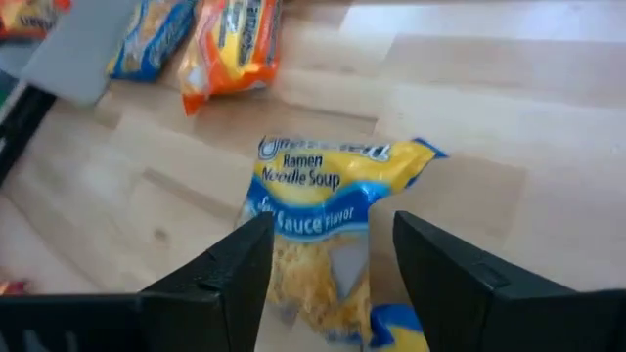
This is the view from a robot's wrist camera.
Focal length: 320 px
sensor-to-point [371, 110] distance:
23.6 centimeters
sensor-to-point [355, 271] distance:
14.0 centimeters
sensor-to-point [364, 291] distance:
13.7 centimeters
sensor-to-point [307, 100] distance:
26.7 centimeters
